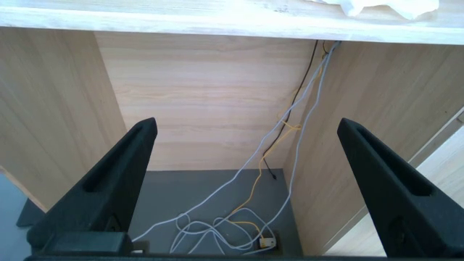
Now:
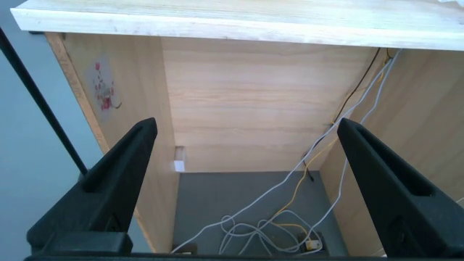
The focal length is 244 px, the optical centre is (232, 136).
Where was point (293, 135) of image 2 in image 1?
[248, 132]
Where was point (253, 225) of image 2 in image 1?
[208, 222]
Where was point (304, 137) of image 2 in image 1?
[261, 134]
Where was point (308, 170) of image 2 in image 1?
[269, 167]
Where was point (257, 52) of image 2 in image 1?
[194, 49]
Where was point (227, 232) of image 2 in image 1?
[181, 230]
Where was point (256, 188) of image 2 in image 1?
[216, 186]
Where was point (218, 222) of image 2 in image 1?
[170, 219]
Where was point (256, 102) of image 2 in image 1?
[203, 99]
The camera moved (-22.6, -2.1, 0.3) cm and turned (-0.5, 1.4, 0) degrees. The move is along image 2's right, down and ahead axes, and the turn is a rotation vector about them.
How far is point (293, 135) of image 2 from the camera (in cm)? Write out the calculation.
Match in image 1: (248, 132)
Lens distortion: small
Corrected for the turn = (248, 132) rotated by (0.5, -1.4, 0) degrees = (242, 130)
Disparity in x = 242 - 293 = -51 px
Pixels from centre = 242 - 232 = 10 px
Depth = (focal length * move right - pixels from centre * move ahead) / disparity = (244 * (-22.6) - 10 * 0.3) / (-51) = (-5514.4 - 3) / (-51) = -5517.4 / (-51) = 108.2 cm
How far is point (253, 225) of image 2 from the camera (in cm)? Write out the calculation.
Match in image 1: (208, 222)
Lens distortion: small
Corrected for the turn = (208, 222) rotated by (0.5, -1.4, 0) degrees = (202, 220)
Disparity in x = 202 - 253 = -51 px
Pixels from centre = 202 - 232 = -30 px
Depth = (focal length * move right - pixels from centre * move ahead) / disparity = (244 * (-22.6) - (-30) * 0.3) / (-51) = (-5514.4 - (-9)) / (-51) = -5505.4 / (-51) = 107.9 cm
